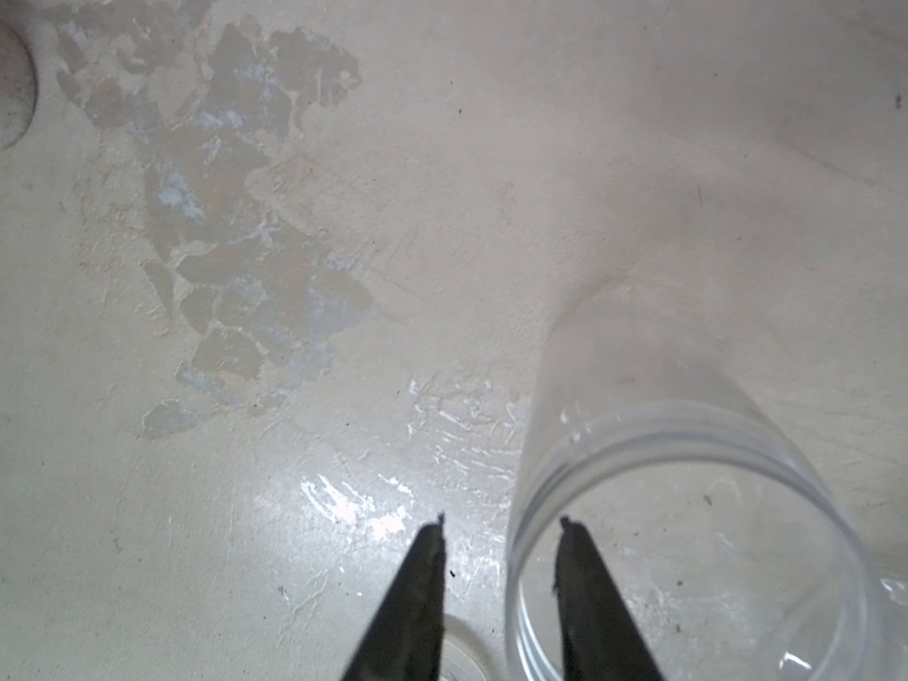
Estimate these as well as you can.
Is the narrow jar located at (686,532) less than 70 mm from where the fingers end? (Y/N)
N
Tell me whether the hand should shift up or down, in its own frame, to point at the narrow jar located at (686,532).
down
